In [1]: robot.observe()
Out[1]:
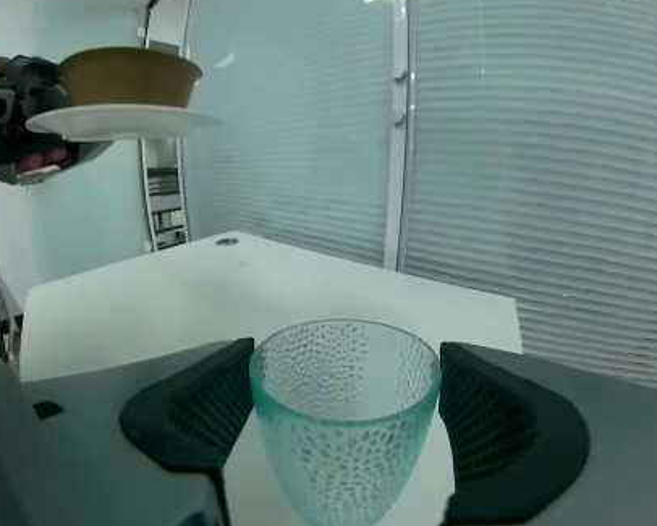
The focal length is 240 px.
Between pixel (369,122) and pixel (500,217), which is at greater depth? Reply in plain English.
Pixel (369,122), I'd say.
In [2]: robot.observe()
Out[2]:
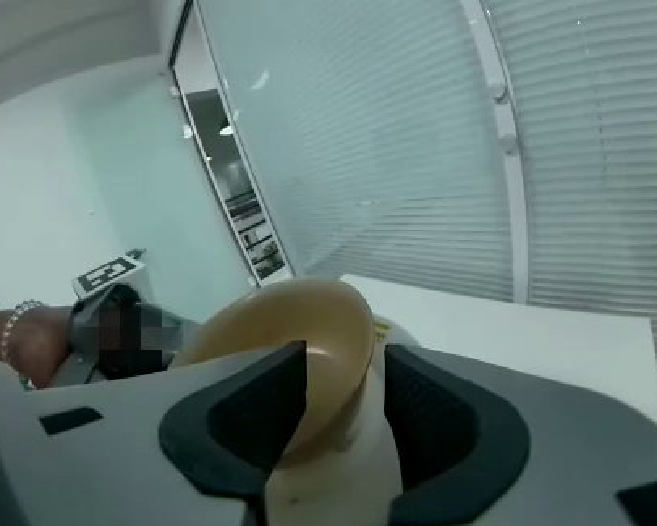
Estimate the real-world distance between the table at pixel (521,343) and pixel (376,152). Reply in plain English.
Best guess: 21.5in.
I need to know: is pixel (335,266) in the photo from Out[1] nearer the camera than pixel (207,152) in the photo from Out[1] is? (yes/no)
yes
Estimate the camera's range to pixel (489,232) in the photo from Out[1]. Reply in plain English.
Depth: 17.5in.
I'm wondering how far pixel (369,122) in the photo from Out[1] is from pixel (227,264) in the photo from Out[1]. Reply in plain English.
I get 18.8in.
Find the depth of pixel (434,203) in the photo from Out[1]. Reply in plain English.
19.4in, roughly.
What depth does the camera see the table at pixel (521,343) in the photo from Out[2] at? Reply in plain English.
Depth: 14.3in.
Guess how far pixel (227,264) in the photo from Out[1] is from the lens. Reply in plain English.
It's 21.5in away.
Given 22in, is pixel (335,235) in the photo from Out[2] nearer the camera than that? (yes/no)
no
